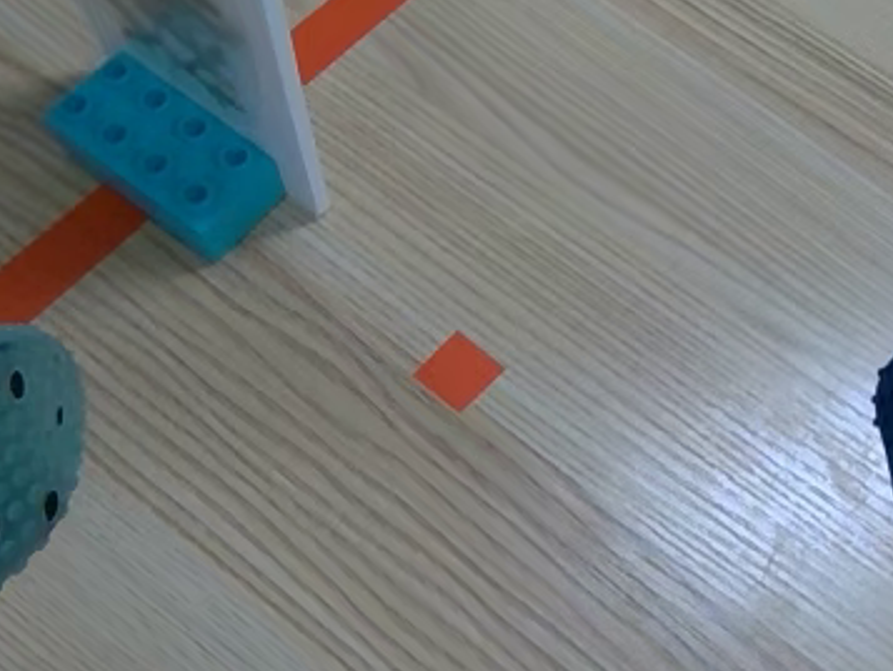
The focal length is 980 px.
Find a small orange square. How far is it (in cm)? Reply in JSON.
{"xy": [459, 369], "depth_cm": 29.8}
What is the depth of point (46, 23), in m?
0.327
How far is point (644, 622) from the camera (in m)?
0.275
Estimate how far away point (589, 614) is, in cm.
27.4
